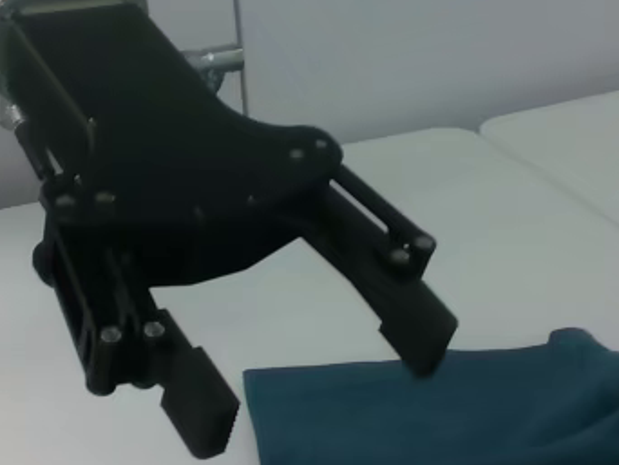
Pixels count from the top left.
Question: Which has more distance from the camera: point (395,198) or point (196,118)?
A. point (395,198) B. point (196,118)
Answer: A.

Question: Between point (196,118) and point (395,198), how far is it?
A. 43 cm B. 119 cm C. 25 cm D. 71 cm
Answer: A.

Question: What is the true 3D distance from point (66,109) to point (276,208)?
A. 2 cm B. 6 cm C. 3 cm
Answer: B.

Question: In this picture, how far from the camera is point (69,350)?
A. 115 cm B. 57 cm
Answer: B.

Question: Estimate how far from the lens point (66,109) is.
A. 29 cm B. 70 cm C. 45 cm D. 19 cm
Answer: A.

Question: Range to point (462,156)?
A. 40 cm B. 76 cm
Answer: B.

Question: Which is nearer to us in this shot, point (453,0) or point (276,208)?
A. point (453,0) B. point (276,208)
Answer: B.

